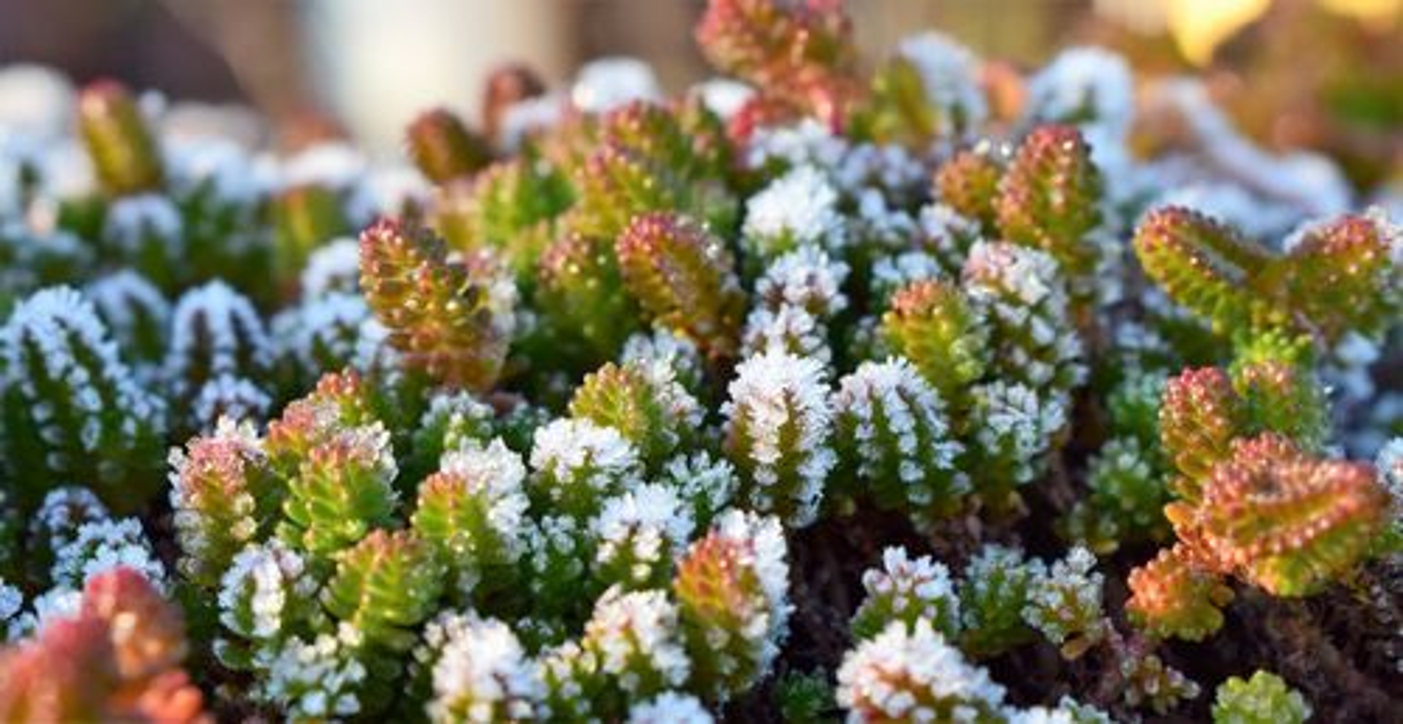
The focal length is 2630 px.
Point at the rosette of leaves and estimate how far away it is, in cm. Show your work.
Pixel: (733, 604)
Edge pixels: (722, 700), (744, 514)
Size in the image = √((744 − 722)² + (700 − 514)²) = 187 px
True size ≈ 2.0 cm
Depth = focal length × true size ÷ size in the image = 2630 × 2.0 ÷ 187 = 28.1 cm
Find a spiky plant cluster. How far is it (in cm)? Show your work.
Pixel: (1252, 498)
Edge pixels: (1199, 638), (1297, 366)
Size in the image = √((1297 − 1199)² + (638 − 366)²) = 289 px
True size ≈ 3.2 cm
Depth = focal length × true size ÷ size in the image = 2630 × 3.2 ÷ 289 = 29.1 cm
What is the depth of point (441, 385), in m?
0.329
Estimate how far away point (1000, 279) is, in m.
0.330
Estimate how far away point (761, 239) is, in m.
0.344
